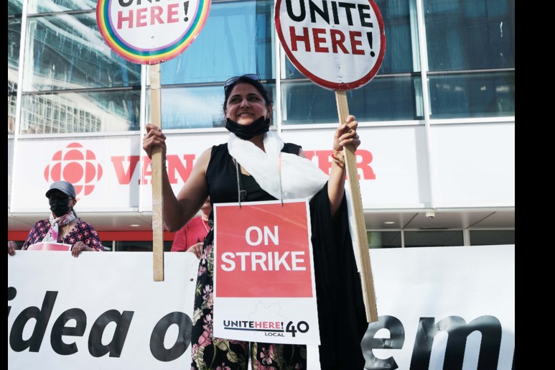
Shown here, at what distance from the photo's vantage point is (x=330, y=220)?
2.12 metres

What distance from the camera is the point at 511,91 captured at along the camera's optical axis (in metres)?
8.42

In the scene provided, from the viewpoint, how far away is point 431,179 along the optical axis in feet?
26.3

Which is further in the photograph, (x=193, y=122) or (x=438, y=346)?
(x=193, y=122)

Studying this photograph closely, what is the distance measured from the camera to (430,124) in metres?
8.26

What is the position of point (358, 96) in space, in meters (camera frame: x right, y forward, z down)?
(1.29, 8.43, -1.41)

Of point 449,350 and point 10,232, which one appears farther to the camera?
point 10,232

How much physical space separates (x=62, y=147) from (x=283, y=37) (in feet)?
24.0

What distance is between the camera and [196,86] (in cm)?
867

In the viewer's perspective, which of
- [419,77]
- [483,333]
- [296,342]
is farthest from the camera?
[419,77]

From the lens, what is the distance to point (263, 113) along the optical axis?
2.21 metres

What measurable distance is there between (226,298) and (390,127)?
659cm

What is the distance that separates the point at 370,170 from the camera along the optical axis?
315 inches

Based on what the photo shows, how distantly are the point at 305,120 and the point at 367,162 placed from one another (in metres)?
1.20

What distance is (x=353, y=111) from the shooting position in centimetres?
842

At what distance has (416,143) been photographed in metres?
8.23

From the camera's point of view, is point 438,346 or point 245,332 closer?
point 245,332

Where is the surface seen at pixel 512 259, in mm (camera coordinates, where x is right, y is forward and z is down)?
(1256, 2876, 399)

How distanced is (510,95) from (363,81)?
6997mm

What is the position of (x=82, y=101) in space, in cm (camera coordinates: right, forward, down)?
(-334, 892, -143)

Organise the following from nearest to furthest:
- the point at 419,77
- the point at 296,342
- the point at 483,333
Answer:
the point at 296,342 < the point at 483,333 < the point at 419,77

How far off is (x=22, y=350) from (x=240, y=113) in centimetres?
205

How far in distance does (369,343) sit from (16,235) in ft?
27.6
